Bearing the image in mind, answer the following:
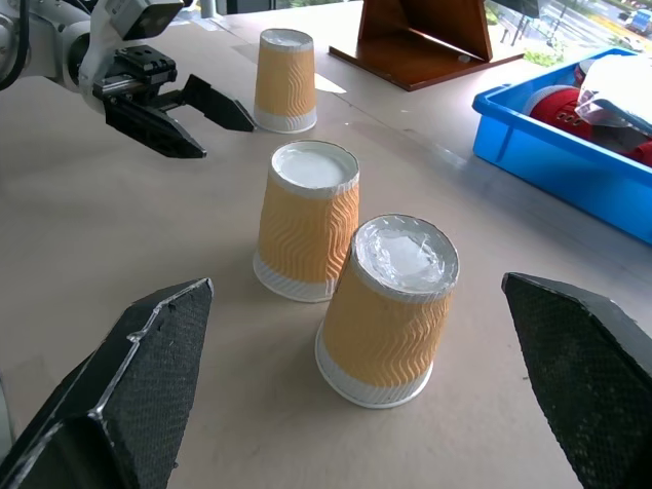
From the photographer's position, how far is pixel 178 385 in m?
0.079

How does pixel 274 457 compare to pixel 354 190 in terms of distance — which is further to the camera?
pixel 354 190

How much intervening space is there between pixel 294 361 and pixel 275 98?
270mm

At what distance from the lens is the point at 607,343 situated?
2.63 inches

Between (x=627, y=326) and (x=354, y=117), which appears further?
(x=354, y=117)

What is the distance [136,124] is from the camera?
0.291 meters

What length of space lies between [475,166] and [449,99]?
0.158 m

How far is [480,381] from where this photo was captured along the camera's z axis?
0.798 feet

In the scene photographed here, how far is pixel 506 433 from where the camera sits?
221mm

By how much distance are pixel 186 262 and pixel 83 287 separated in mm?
68

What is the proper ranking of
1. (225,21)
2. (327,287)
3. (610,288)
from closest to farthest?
(327,287) < (610,288) < (225,21)

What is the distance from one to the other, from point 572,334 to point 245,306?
22.0cm

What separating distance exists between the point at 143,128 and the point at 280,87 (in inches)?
6.01

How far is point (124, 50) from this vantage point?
29.4 cm

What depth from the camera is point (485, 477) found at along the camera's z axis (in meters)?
0.204

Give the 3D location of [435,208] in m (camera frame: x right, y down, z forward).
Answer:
(0.099, -0.033, 0.368)

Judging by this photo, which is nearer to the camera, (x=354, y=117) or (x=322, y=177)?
(x=322, y=177)

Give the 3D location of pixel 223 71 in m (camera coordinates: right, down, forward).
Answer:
(-0.137, -0.230, 0.534)

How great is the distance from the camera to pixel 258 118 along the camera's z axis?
0.428 m

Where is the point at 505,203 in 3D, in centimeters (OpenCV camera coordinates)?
(16.9, -3.8, 38.3)

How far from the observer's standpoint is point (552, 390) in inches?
3.20

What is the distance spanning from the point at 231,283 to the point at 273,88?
0.214m

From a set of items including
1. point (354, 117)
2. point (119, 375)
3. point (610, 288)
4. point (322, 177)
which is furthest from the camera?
point (354, 117)
